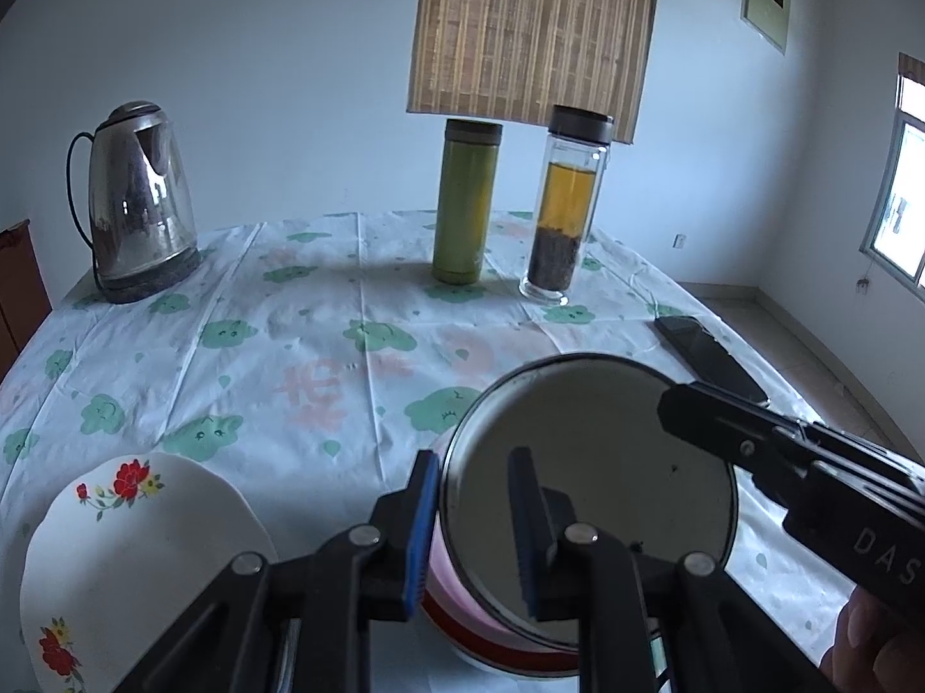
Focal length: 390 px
the green flask width estimate:
2.3 inches
